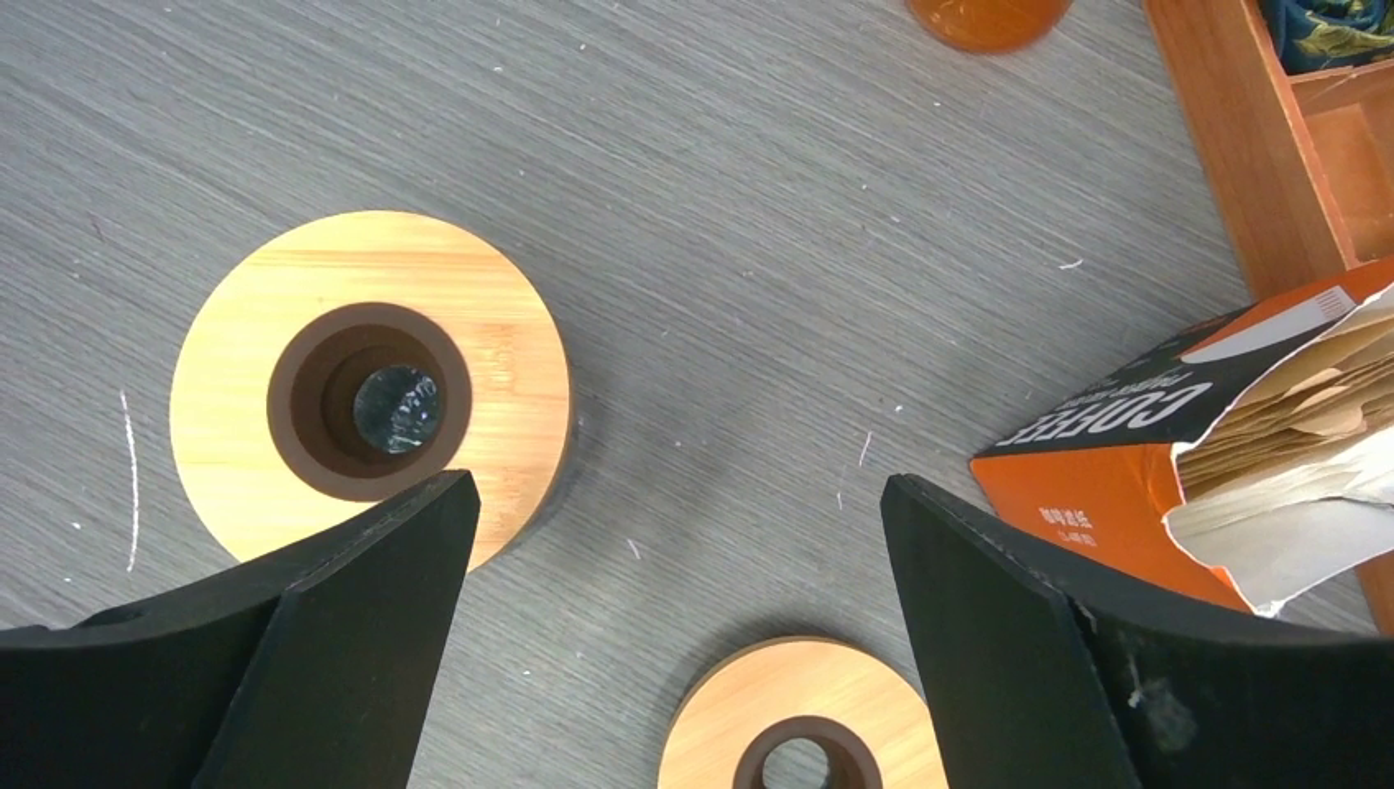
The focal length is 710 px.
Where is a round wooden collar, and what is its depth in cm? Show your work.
Pixel: (375, 291)
Opposite edges: (173, 381), (571, 395)
Apparent size = √((571 − 173)² + (395 − 381)²) = 398 px
Real size ≈ 12.0 cm
Depth = focal length × real size ÷ apparent size = 710 × 12.0 ÷ 398 = 21.4 cm
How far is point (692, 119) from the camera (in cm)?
34.2
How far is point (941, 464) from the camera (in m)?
0.327
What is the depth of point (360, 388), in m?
0.235
